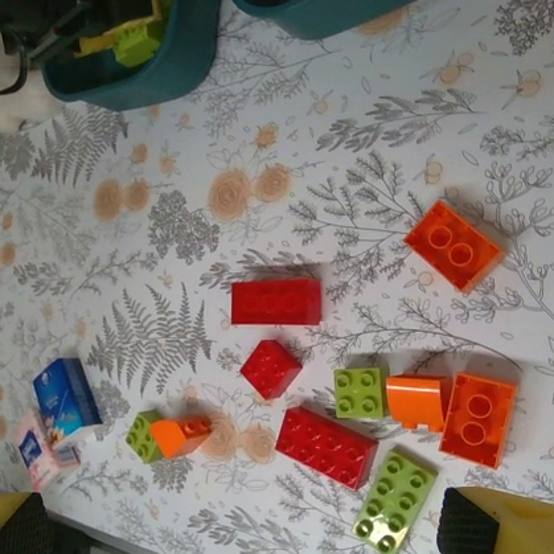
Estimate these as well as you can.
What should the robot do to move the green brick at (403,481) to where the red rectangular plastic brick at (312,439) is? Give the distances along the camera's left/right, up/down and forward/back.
54 millimetres left / 21 millimetres up / 24 millimetres forward.
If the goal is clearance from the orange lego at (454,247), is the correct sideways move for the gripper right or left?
Left.
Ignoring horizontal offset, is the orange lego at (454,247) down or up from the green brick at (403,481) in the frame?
Up.
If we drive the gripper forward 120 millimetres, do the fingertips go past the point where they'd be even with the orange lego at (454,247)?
No.
